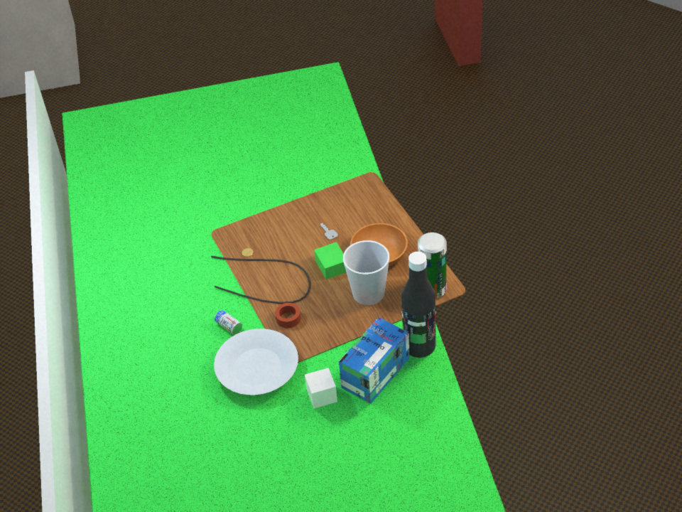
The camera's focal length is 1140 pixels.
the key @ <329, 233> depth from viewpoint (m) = 2.31
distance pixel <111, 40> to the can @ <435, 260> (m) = 2.54
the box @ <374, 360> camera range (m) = 1.99
